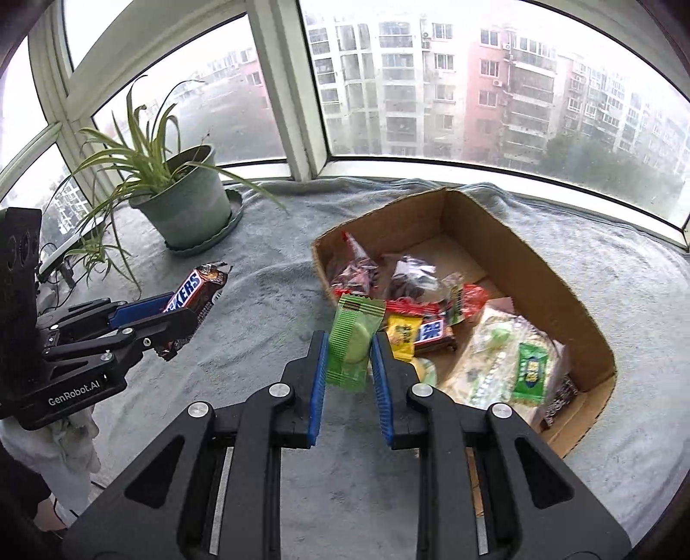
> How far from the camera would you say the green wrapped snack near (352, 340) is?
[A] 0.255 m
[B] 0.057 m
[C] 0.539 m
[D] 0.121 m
D
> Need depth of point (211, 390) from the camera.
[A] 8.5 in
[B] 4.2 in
A
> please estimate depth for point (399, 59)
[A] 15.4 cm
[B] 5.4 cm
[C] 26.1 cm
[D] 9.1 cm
C
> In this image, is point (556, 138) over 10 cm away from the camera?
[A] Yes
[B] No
A
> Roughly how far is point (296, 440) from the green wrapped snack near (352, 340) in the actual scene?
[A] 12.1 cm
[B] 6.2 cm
B
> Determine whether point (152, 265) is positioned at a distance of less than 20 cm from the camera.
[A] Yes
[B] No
B
